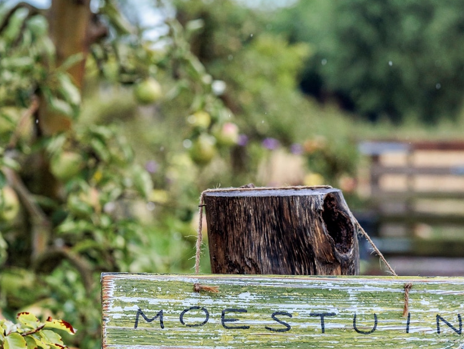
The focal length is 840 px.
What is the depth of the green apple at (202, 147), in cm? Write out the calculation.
Opposite edges: (202, 133), (202, 166)
Physical span ≈ 7.5 cm
Span in pixels = 166 − 133 = 33 px
Depth = focal length × physical span ÷ span in pixels = 840 × 7.5 ÷ 33 = 190.9 cm
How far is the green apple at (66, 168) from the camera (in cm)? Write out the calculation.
Opposite edges: (49, 166), (83, 166)
Physical span ≈ 6.6 cm
Span in pixels = 83 − 49 = 34 px
Depth = focal length × physical span ÷ span in pixels = 840 × 6.6 ÷ 34 = 163.1 cm
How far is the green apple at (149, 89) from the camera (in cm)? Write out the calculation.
Opposite edges: (133, 90), (162, 90)
Physical span ≈ 6.4 cm
Span in pixels = 162 − 133 = 29 px
Depth = focal length × physical span ÷ span in pixels = 840 × 6.4 ÷ 29 = 185.4 cm
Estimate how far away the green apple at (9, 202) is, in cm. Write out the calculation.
Opposite edges: (9, 185), (8, 225)
Physical span ≈ 7.8 cm
Span in pixels = √((9 − 8)² + (225 − 185)²) = 40 px
Depth = focal length × physical span ÷ span in pixels = 840 × 7.8 ÷ 40 = 163.8 cm
